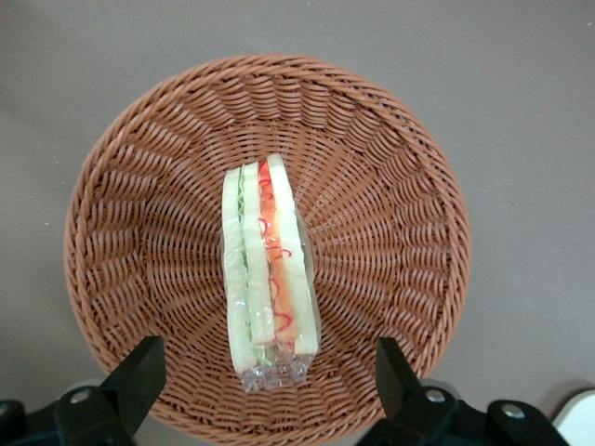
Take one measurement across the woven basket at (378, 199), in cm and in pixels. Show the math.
True size: about 29.0 cm
Edge pixels: (65, 252), (469, 247)
Size in the image = sqrt((469 - 65)^2 + (252 - 247)^2) = 404 px
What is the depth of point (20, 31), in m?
0.286
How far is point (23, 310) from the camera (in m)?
0.314
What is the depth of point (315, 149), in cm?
29.1
